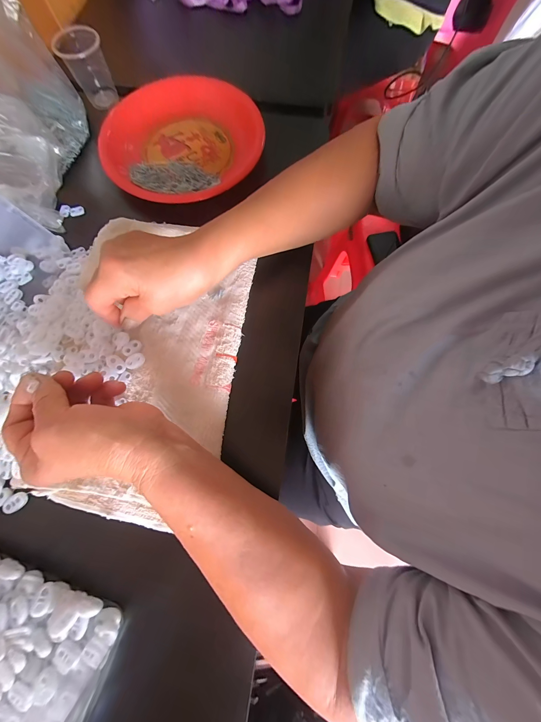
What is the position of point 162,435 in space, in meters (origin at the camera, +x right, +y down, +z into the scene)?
(-0.084, 0.058, 0.196)

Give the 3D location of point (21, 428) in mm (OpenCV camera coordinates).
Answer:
(-194, 53, 195)

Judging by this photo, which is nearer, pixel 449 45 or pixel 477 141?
pixel 477 141

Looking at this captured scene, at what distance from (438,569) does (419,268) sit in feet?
0.737

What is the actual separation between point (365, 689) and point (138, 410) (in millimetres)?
248

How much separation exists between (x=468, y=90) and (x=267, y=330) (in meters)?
0.299

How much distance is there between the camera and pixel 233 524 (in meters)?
0.192

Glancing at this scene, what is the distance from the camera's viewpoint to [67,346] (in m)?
0.284

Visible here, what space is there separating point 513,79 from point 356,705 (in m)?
0.418

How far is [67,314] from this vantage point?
11.36 inches

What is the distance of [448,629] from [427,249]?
0.868ft

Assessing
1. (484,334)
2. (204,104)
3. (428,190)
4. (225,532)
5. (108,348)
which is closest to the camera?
(484,334)

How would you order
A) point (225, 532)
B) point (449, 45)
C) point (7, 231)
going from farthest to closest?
1. point (449, 45)
2. point (7, 231)
3. point (225, 532)

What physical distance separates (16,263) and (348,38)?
1.177 meters

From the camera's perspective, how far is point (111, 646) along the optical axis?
22.0 centimetres

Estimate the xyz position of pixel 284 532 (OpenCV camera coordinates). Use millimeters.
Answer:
(12, 146, 213)

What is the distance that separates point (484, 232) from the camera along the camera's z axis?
0.168 m

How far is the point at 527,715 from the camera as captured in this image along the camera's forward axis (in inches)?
4.66

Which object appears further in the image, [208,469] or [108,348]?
[108,348]

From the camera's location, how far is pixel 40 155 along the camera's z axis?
30.7cm

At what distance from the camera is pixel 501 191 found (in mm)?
171

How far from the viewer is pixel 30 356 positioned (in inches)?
10.44

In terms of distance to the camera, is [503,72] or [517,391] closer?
[517,391]
